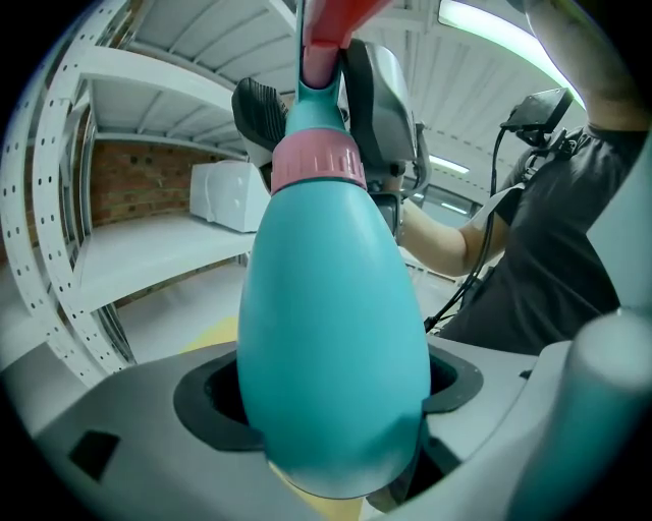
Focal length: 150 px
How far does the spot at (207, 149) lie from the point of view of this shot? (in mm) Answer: 641
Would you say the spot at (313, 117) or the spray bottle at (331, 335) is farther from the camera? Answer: spot at (313, 117)
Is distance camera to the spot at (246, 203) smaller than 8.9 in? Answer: no
